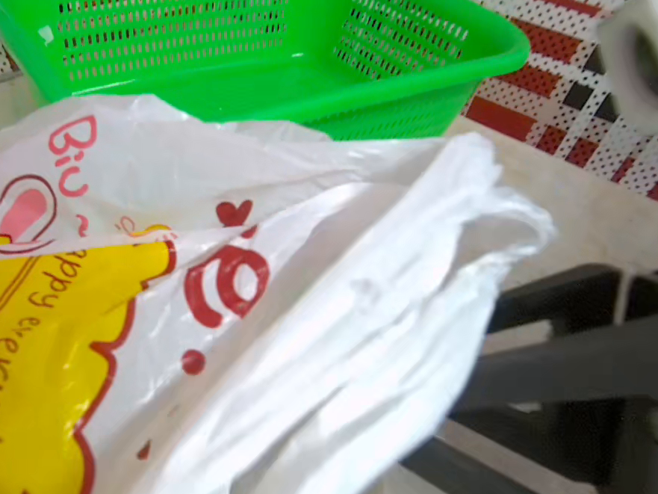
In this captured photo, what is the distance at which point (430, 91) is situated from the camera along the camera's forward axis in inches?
15.35

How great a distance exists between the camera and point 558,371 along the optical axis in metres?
0.134

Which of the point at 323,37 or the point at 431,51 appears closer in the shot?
the point at 431,51

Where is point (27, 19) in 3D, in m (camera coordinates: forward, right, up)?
(0.368, -0.236, 0.171)

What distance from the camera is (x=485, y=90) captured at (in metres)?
0.643

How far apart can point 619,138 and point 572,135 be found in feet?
0.127

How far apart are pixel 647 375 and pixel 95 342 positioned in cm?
12.1

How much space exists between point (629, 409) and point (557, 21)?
0.530 meters

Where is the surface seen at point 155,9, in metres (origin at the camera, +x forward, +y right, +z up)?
(0.457, -0.159, 0.203)

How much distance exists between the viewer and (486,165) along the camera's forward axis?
0.139 metres

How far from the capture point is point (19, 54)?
27.4 centimetres

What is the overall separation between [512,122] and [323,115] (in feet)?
1.271

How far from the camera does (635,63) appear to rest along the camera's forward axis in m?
0.156

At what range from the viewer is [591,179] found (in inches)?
21.00

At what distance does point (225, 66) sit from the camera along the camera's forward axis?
52.7cm

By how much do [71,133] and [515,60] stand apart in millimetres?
335

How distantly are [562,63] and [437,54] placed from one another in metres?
0.162

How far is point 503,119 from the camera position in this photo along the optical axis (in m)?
0.649

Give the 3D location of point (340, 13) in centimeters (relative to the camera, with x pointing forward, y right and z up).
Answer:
(56.3, 0.3, 22.1)
